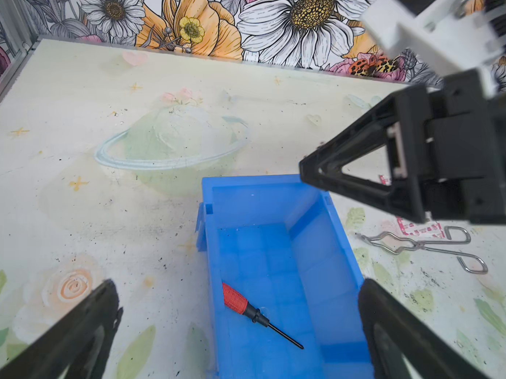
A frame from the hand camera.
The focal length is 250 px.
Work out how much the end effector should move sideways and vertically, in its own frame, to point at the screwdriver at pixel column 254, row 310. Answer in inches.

Move the gripper 0.8 inches to the right and 7.8 inches down.

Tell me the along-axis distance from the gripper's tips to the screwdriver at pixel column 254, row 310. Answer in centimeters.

About 12.3 centimeters along the axis.

